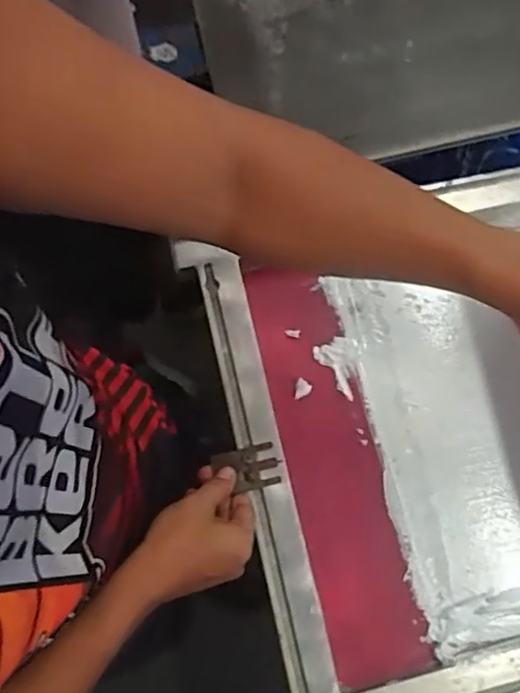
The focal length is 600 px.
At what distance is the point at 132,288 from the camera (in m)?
1.165

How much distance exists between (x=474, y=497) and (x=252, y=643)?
3.476ft

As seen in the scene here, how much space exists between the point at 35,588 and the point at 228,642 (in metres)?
1.189

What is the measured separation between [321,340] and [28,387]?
0.337m

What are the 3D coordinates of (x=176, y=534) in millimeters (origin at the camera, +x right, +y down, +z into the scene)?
(-60, 150, 456)

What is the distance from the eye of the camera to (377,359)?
0.577 meters

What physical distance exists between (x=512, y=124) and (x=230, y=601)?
122.4cm

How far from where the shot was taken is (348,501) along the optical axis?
533mm

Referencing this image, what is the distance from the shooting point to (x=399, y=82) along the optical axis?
2.381ft

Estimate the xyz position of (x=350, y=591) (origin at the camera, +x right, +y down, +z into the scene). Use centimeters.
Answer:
(8.2, 21.9, 49.3)

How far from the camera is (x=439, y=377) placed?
1.857ft

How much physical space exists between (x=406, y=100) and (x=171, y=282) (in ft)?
1.917

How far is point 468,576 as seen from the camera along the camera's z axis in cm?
49.3

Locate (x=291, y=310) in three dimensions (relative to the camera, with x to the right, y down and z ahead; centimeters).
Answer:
(3.8, -2.6, 60.3)

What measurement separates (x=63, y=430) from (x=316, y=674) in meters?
0.281

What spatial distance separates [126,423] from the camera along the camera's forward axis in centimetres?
60.9

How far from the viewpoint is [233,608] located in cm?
143.5

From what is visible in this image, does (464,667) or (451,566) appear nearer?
(464,667)

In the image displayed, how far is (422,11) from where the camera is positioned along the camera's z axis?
76.4 cm
